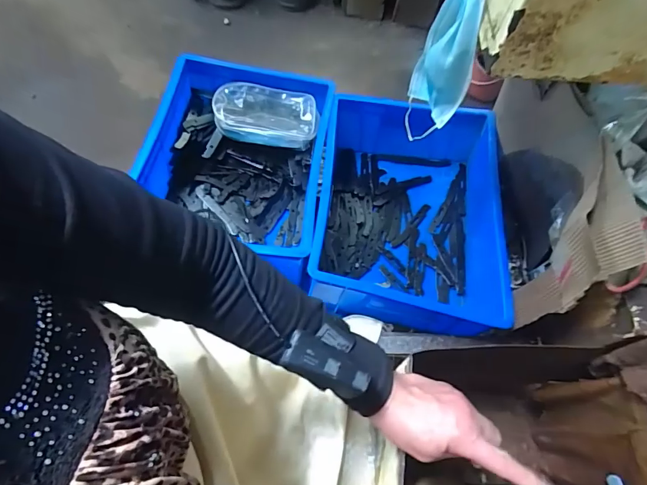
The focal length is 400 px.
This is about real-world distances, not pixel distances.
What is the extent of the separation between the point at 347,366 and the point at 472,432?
0.137 meters

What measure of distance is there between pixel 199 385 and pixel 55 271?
0.946 ft

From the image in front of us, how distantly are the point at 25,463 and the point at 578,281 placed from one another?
52.2 centimetres

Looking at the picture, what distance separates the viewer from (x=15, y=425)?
19.1 cm

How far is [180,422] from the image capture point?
0.273m

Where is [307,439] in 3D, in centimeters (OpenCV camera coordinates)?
(-2.2, 27.4, 54.7)

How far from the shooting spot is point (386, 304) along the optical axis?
0.582 metres

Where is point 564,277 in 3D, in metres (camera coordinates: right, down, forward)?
(0.292, 0.043, 0.493)

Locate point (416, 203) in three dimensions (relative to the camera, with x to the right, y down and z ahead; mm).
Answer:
(189, -78, 825)

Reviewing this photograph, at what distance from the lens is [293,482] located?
1.751 ft

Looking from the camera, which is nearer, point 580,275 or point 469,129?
point 580,275

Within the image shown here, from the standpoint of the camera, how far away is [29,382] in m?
0.201

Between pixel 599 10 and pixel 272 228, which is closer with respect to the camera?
pixel 599 10

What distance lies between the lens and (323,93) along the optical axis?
793 mm

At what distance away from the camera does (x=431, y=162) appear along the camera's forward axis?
853 mm

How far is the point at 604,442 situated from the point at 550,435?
0.116 meters

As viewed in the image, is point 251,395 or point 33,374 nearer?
point 33,374

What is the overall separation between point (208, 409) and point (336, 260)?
1.123 ft

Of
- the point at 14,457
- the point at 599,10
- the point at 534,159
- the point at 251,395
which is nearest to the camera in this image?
the point at 14,457

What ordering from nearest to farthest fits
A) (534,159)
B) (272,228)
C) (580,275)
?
(580,275)
(534,159)
(272,228)

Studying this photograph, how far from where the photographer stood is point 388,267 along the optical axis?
74.0 centimetres

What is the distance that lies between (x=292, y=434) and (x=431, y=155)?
602 mm

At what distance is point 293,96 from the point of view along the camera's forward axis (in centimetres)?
79.5
